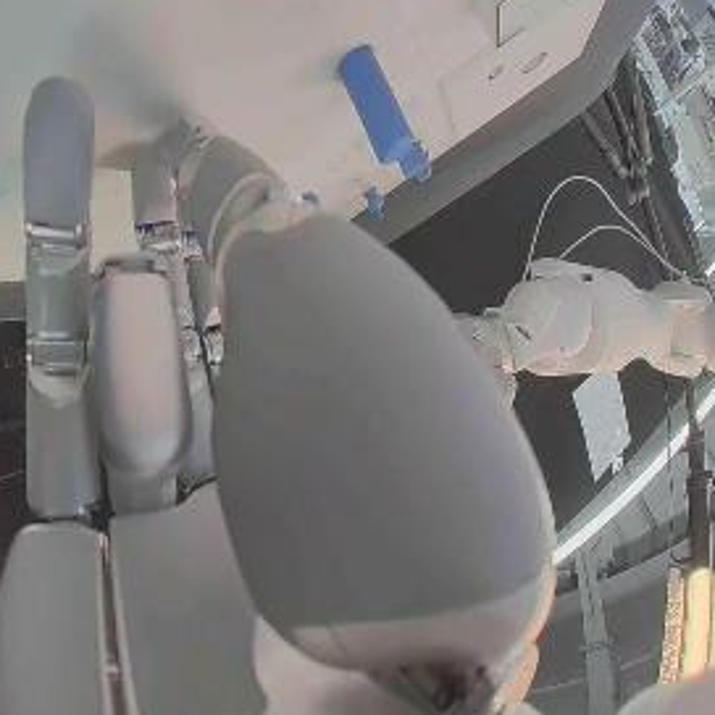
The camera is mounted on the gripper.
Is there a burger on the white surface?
No, there is no burger on the white surface.

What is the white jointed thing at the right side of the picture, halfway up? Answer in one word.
Arm

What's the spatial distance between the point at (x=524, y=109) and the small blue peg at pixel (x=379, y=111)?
13.8 inches

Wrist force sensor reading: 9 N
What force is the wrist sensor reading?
The wrist force sensor reads 9 N.

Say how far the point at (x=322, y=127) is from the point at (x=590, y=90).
22.5 inches

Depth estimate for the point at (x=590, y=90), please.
18.7 inches

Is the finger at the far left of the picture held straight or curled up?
The finger at the far left is held straight.

